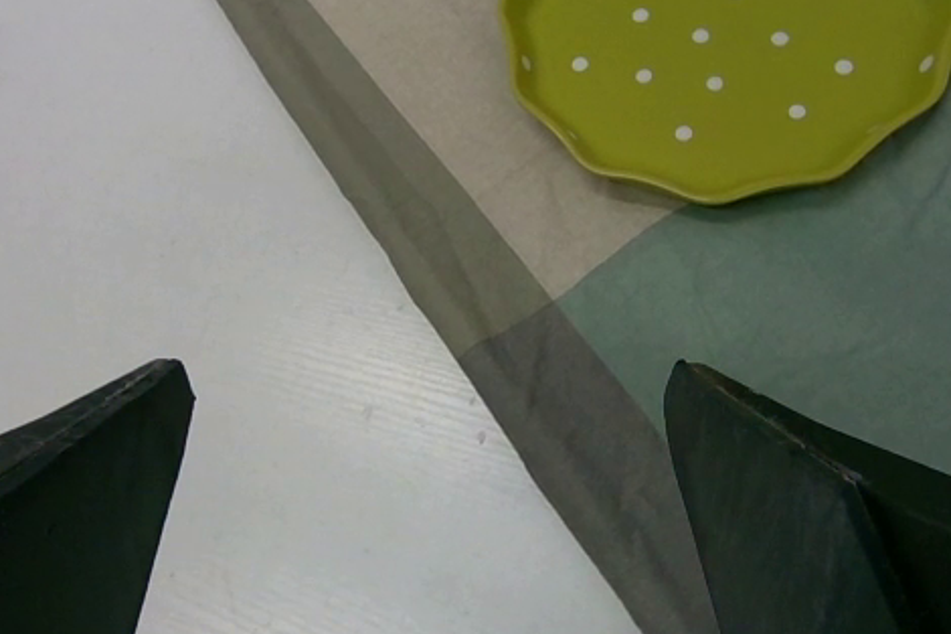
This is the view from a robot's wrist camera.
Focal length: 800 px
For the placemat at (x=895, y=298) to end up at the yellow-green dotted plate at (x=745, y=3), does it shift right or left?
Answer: left
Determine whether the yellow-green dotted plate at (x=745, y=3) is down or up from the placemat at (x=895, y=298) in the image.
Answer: up
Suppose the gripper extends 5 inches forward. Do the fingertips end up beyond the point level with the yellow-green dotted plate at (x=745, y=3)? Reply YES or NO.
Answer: NO
